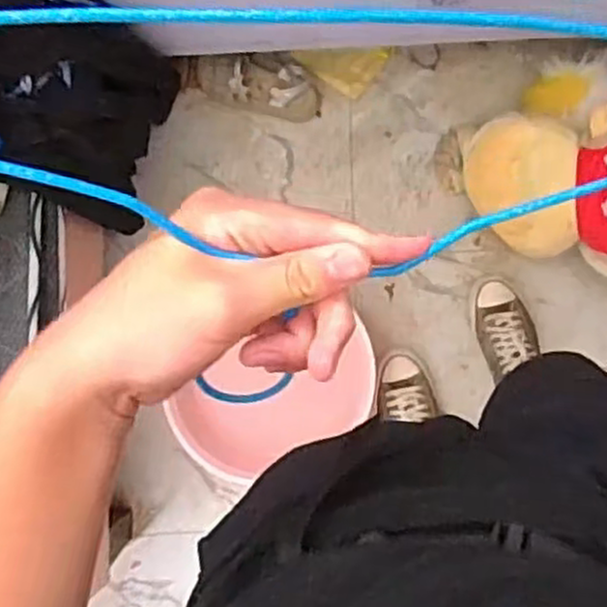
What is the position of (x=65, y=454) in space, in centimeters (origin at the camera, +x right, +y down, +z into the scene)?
(-10.0, 6.3, 34.1)

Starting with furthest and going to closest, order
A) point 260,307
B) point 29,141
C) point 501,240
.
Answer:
point 501,240
point 29,141
point 260,307

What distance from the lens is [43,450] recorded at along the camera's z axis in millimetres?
337

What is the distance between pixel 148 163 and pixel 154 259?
3.838 feet

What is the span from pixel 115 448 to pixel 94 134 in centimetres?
85.0

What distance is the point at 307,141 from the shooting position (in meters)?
1.43

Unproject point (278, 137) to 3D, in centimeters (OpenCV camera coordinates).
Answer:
(-4.7, -31.9, 143.6)

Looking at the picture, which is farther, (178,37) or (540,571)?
(178,37)

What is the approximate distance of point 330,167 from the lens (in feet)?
4.72

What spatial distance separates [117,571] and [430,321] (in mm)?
702

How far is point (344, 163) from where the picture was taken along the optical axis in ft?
4.70

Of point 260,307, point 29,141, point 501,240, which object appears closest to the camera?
point 260,307

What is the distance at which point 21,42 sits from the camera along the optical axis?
3.183ft

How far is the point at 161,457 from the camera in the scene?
1.45 m

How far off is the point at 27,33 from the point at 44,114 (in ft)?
0.38

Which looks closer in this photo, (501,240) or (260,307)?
(260,307)

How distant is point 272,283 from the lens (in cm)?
33.3

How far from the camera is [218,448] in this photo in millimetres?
1352

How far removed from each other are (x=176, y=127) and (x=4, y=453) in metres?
1.18

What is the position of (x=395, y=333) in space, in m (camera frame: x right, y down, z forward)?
(0.173, 0.053, 1.418)

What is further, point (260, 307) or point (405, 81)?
point (405, 81)

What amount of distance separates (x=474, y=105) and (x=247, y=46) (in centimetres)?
44.3

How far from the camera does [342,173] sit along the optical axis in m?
1.44
